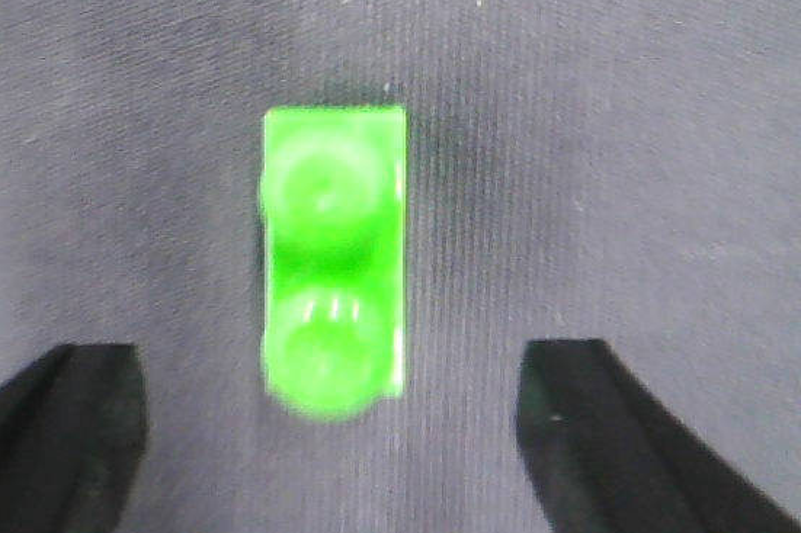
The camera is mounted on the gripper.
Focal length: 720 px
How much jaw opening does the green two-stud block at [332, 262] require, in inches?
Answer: I'd put it at 1.1 inches.
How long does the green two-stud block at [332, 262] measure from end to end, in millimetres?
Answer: Around 63 millimetres long.
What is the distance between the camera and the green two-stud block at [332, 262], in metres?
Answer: About 0.143 metres from the camera.
